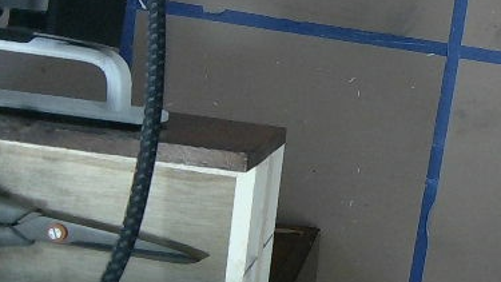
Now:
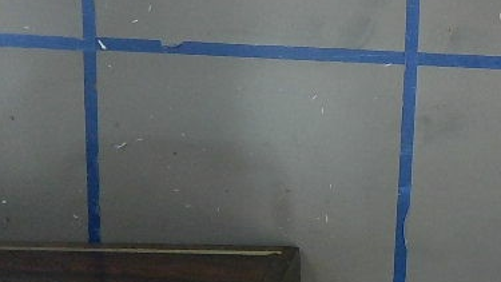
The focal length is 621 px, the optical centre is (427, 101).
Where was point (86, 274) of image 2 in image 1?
hidden
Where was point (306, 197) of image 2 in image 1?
[333, 179]
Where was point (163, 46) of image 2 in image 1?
[205, 12]
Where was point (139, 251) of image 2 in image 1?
hidden
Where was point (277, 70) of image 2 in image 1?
[317, 48]
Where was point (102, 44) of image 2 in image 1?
[142, 4]
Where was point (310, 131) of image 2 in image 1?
[344, 113]
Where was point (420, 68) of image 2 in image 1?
[461, 62]
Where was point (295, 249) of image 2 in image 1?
[317, 230]
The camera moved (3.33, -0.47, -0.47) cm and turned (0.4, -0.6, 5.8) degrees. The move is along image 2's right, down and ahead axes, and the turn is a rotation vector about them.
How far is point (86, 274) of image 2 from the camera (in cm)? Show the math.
Match in image 1: hidden, so can't triangulate
Depth by eye ≈ 43.7 cm
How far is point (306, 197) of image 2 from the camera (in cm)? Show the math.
Match in image 1: (333, 179)
Lens distortion: small
Corrected for the turn = (333, 179) rotated by (-0.4, 0.6, -5.8) degrees = (348, 192)
Disparity in x = 348 - 306 = 42 px
Pixels from centre = 348 - 427 = -79 px
Depth = (focal length * move right - pixels from centre * move ahead) / disparity = (621 * 3.33 - (-79) * (-0.47)) / 42 = (2067.93 - 37.13) / 42 = 2030.8 / 42 = 48.4 cm
